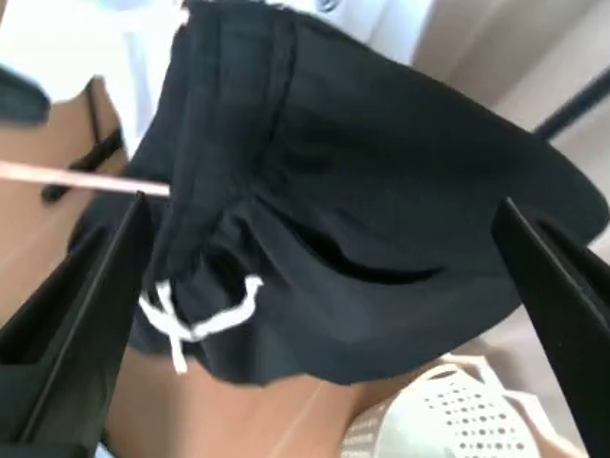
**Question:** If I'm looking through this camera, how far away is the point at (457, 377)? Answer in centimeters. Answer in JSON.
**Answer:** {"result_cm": 101}

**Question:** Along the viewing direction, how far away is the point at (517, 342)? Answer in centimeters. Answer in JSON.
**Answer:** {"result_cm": 112}

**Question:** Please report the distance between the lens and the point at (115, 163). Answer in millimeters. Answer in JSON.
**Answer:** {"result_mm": 1295}

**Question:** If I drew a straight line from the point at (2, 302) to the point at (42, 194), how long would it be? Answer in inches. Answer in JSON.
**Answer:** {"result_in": 12}

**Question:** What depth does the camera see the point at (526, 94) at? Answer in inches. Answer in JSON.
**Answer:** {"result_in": 25}

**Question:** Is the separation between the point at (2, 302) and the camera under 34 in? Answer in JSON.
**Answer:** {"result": false}

